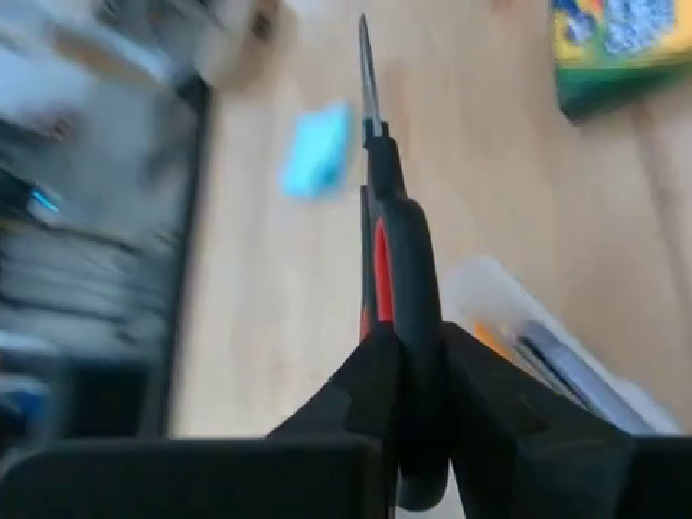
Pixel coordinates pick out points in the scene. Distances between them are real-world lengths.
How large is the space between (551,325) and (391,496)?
172 millimetres

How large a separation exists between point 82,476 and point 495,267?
0.24 metres

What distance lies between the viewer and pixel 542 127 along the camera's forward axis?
0.823 feet

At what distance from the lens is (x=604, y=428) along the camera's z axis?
0.189 ft

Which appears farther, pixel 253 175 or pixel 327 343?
pixel 253 175

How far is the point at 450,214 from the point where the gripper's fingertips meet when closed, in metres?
0.19

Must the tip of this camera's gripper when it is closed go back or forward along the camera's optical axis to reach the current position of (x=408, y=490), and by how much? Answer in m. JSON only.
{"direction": "back", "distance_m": 0.021}

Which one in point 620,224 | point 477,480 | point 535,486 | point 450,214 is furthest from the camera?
point 450,214

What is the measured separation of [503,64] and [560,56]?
0.209 feet

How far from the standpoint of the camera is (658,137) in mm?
202

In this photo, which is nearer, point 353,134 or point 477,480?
point 477,480

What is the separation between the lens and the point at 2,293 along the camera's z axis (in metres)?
2.62

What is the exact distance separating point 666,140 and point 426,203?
5.53 inches

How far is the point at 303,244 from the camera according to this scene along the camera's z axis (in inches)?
15.95

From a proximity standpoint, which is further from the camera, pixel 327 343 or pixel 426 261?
pixel 327 343

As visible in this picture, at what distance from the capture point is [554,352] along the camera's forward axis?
0.696 feet

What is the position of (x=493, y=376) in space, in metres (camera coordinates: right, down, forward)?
(0.024, 0.019, 0.075)

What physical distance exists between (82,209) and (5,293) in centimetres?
82.9

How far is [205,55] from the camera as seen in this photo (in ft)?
2.09

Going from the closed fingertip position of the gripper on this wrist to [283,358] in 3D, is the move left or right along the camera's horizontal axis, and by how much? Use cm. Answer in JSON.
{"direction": "left", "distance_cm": 6.8}

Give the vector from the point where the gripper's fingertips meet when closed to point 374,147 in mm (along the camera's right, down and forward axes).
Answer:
(-9, -55, 36)

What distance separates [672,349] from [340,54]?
0.37 m

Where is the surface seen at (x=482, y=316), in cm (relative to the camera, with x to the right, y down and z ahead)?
(7.5, 3.1, 25.1)

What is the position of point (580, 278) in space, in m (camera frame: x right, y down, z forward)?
(0.111, 0.009, 0.214)

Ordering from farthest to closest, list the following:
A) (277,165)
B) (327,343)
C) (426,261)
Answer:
(277,165), (327,343), (426,261)

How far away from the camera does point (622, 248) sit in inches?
7.98

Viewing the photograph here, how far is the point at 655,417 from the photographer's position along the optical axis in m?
0.18
